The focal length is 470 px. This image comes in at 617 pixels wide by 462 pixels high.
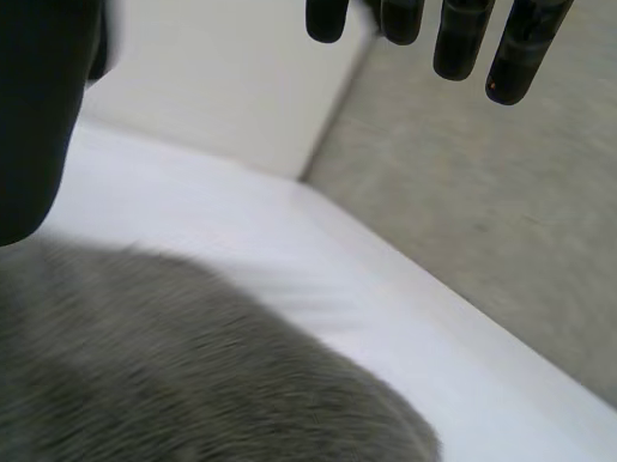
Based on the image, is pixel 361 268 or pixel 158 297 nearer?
pixel 158 297

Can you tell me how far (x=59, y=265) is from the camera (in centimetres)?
30.5

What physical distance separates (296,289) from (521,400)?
0.763ft

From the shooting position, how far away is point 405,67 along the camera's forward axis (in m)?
0.79

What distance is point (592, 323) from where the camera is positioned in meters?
0.57

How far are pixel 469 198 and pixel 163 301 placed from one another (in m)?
0.51

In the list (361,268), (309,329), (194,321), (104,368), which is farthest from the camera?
(361,268)

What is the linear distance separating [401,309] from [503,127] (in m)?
0.33

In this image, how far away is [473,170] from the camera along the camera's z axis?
2.279ft

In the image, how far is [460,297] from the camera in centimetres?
68.6

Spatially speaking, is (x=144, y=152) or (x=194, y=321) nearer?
(x=194, y=321)

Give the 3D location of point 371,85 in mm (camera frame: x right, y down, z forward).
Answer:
(115, -263, 840)

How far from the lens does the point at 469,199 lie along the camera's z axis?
2.282 feet

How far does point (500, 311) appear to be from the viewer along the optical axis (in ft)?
2.14

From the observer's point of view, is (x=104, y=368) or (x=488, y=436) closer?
(x=104, y=368)

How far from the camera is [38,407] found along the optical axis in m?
0.20

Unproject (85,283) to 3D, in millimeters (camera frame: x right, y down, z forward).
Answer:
(-141, 33, 299)

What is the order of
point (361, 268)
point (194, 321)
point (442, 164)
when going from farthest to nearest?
point (442, 164), point (361, 268), point (194, 321)

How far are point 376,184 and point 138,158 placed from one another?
406mm

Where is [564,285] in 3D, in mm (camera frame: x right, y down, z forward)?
(325, 69, 599)

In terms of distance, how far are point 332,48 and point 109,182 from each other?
1.649 feet

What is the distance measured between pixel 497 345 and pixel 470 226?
0.19m

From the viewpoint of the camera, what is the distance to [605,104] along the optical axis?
58.3cm
